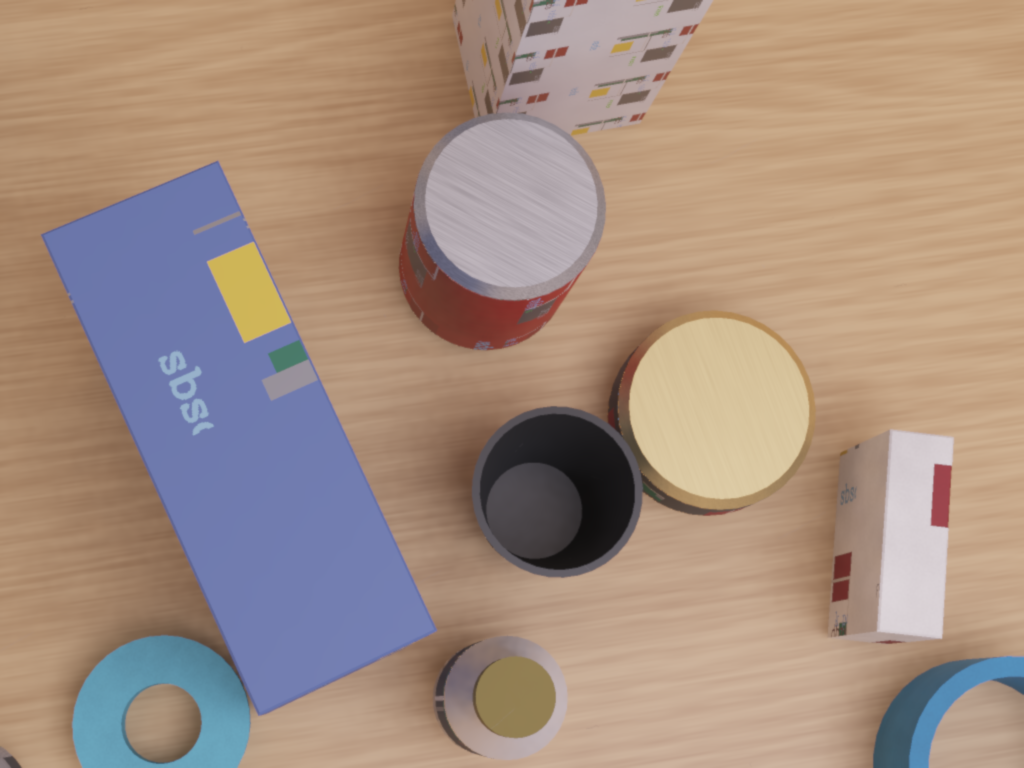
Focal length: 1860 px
the box near column 239, row 437 breadth ... 0.061 metres.
object width the can near column 499, row 229 ... 0.071 metres.
measured depth of the can near column 499, row 229 ... 0.706 metres.
the bottle/the box near column 239, row 437 farther from lens ... The bottle.
approx. length of the box near column 239, row 437 ... 0.170 metres.
camera range to the roll of tape near column 148, row 671 ... 0.751 metres.
